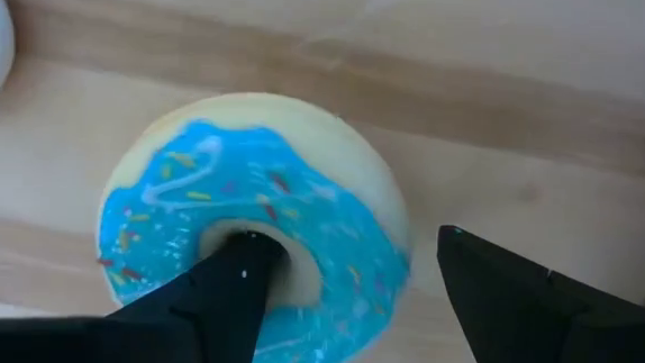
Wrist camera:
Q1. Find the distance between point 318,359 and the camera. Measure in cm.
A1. 9.9

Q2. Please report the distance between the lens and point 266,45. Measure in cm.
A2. 9.6

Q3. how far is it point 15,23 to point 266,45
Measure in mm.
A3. 68

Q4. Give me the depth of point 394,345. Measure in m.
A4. 0.133

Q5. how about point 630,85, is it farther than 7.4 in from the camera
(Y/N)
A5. N.

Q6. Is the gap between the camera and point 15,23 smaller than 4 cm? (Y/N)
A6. N.

